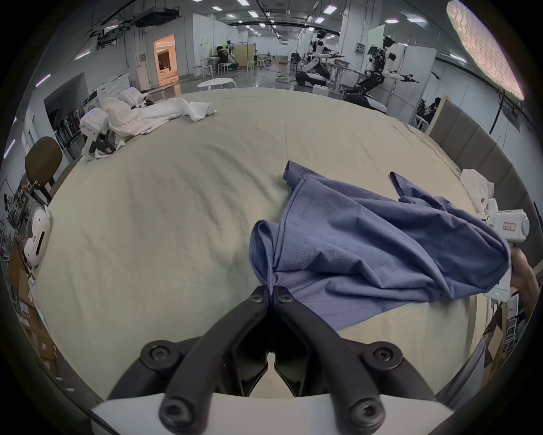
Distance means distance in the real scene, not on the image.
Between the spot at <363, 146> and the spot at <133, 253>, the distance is 0.524 m.
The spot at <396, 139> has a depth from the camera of 0.444 m.
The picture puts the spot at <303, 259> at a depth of 0.143 m.
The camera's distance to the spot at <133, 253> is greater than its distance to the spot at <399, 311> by 0.021 m.
